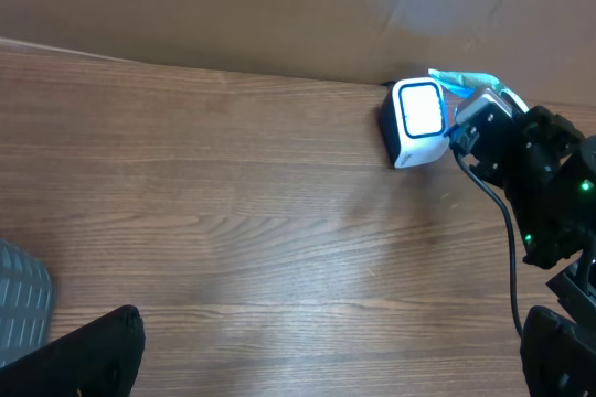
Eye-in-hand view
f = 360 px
Q1. How far forward along the gripper's axis does the grey basket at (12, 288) sit relative to the gripper's fingertips? (Unit: millimetres) Number only.
A1. 197

Q2. Quick one: is the grey basket leftward of the tool tip? Reply YES or NO.
A2. YES

